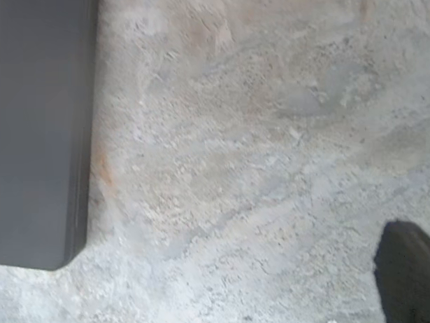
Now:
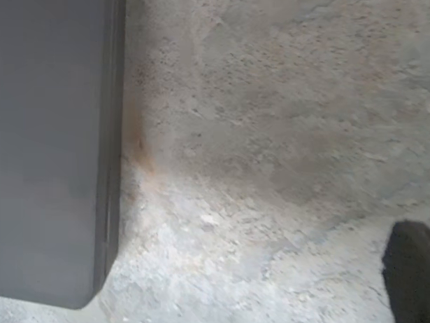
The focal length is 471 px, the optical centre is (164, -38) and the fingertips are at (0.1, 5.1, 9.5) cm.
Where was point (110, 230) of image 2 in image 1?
[78, 218]
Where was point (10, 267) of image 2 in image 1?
[6, 245]
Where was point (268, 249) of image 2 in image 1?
[188, 235]
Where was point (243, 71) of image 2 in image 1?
[171, 110]
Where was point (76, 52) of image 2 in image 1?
[59, 94]
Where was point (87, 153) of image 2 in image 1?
[63, 161]
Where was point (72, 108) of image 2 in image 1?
[55, 133]
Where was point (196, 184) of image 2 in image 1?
[139, 191]
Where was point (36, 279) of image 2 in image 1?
[24, 252]
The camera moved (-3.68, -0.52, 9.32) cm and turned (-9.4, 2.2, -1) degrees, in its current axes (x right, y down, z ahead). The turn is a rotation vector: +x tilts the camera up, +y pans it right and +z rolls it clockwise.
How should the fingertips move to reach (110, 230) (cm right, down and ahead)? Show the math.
Same point in image 1: (78, 218)
Lens distortion: small
Corrected for the turn = (78, 218) rotated by (9.4, -2.2, 1) degrees = (62, 125)
Shift in y = 125 - 230 = -105 px
Pixels from centre = 125 - (-38) = 163 px
Depth = (focal length × move down - pixels from centre × move ahead) / shift = (471 × (-0.52) - 163 × 9.32) / (-105) = (-244.92 - 1519.16) / (-105) = -1764.08 / (-105) = 16.8 cm
Right of the camera ≈ -1.9 cm
Down from the camera ≈ 8.9 cm
From the fingertips = (right, down, depth) - fingertips = (-1.9, 8.9, 16.8) - (0.1, 5.1, 9.5) = (-2.0, 3.8, 7.3) cm
Between the fingers? no
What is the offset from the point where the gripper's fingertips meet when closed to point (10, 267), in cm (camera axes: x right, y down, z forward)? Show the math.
Same point in image 1: (6, 245)
Lens distortion: small
Corrected for the turn = (6, 245) rotated by (9.4, -2.2, 1) degrees = (-5, 149)
Shift in y = 149 - 267 = -118 px
Pixels from centre = 149 - (-38) = 187 px
Depth = (focal length × move down - pixels from centre × move ahead) / shift = (471 × (-0.52) - 187 × 9.32) / (-118) = (-244.92 - 1742.84) / (-118) = -1987.76 / (-118) = 16.8 cm
Right of the camera ≈ -5.5 cm
Down from the camera ≈ 10.1 cm
From the fingertips = (right, down, depth) - fingertips = (-5.5, 10.1, 16.8) - (0.1, 5.1, 9.5) = (-5.6, 5.0, 7.3) cm
Between the fingers? no
